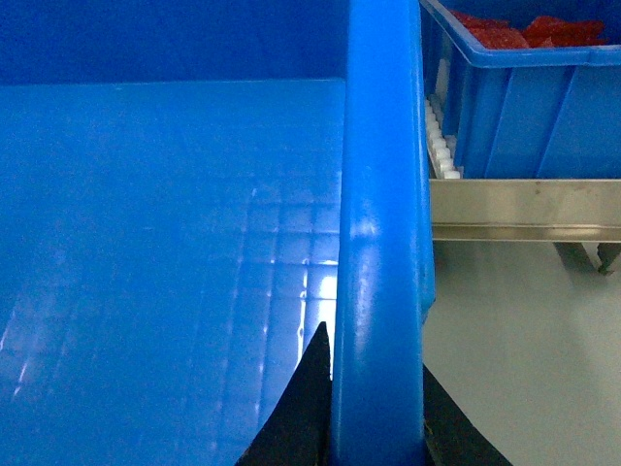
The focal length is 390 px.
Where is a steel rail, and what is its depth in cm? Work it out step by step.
Location: (525, 208)
Edges: (525, 240), (526, 179)
Size in the image = √((526 − 525)² + (240 − 179)²) = 61 px
Physical size ≈ 8.7 cm
Depth = focal length × physical size / size in the image = 390 × 8.7 / 61 = 55.6 cm
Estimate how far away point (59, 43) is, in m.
0.286
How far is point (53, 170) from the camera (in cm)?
29.5
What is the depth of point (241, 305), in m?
0.241
